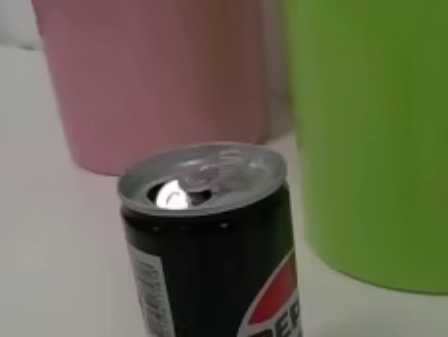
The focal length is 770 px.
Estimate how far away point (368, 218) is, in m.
0.353
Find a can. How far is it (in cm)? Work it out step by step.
Pixel: (214, 267)
Edges: (146, 322), (297, 300)
Apparent span = sqrt((297 - 146)^2 + (322 - 300)^2) = 153 px
Physical span: about 4.8 cm
Depth = focal length * physical span / apparent span = 770 * 4.8 / 153 = 24.2 cm
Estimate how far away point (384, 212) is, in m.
0.346
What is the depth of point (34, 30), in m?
0.845
